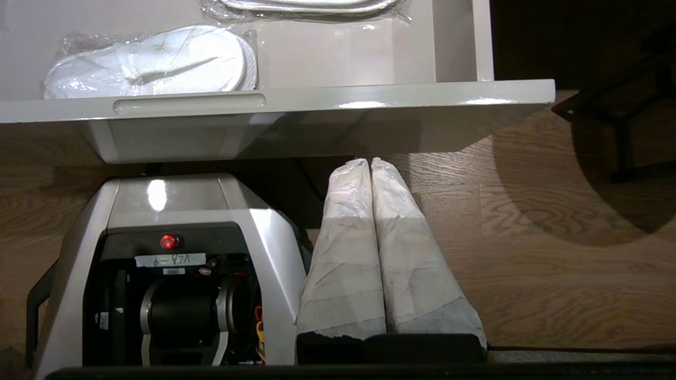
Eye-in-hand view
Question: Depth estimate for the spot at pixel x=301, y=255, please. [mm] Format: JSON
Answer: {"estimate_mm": 612}

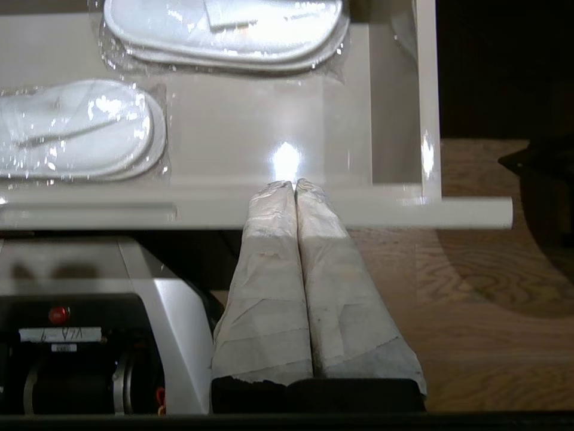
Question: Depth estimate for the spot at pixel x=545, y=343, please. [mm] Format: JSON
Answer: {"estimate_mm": 847}

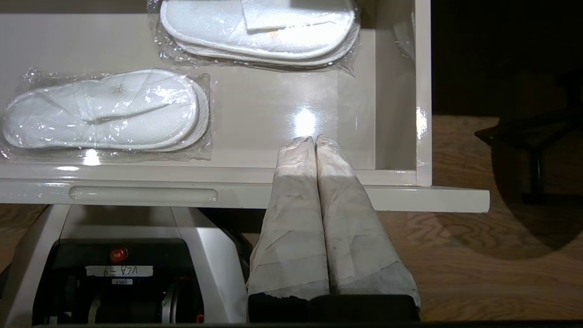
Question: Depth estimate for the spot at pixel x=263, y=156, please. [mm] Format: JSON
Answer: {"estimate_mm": 441}

